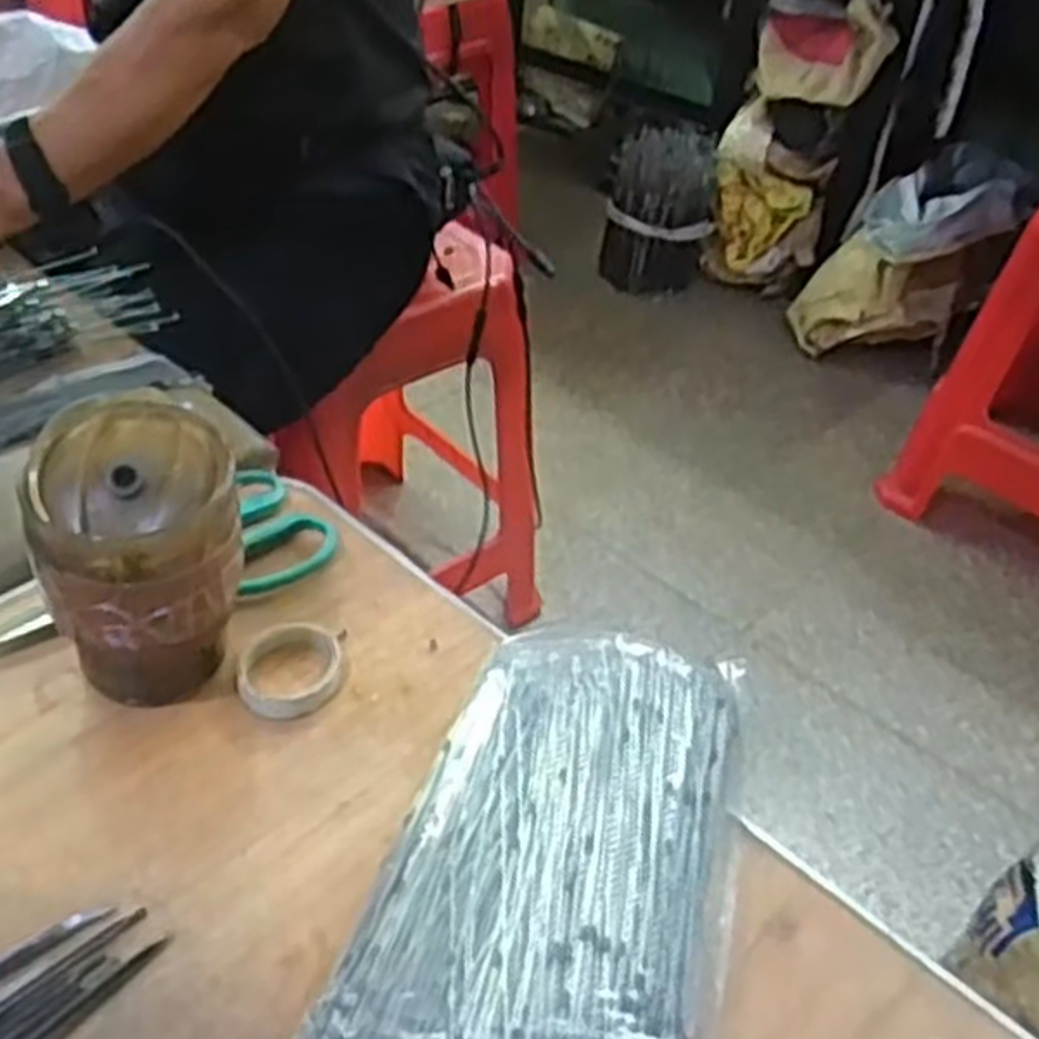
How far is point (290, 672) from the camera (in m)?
0.501
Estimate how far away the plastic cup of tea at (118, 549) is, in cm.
49.1
